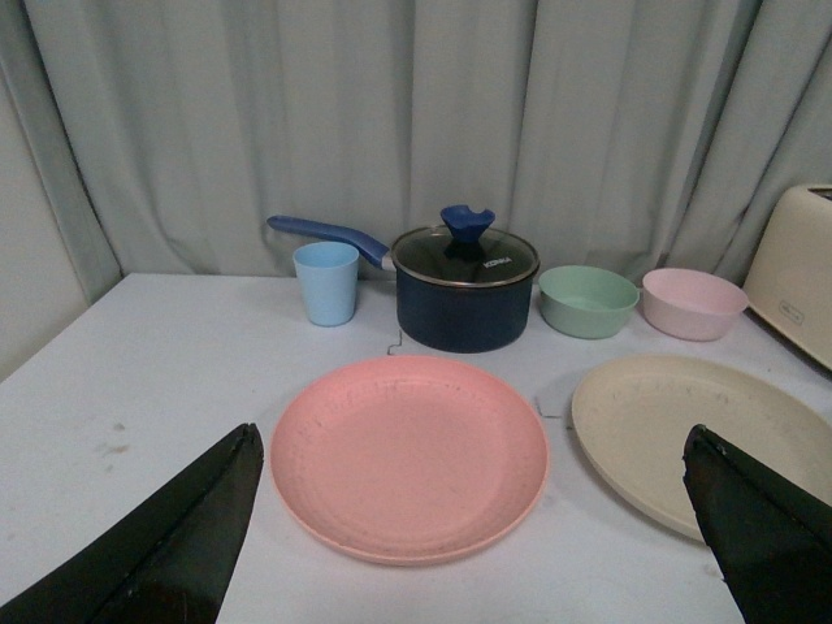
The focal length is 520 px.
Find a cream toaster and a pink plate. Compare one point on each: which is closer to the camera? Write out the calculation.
Cream toaster: pixel (787, 286), depth ≈ 60.3 cm
Pink plate: pixel (408, 460), depth ≈ 43.8 cm
Comparison: 43.8 < 60.3
Closer: pink plate
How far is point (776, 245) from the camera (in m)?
0.620
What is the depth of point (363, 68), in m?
0.557
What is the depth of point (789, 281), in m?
0.599
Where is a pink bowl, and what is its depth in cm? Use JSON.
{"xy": [694, 295], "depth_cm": 67.2}
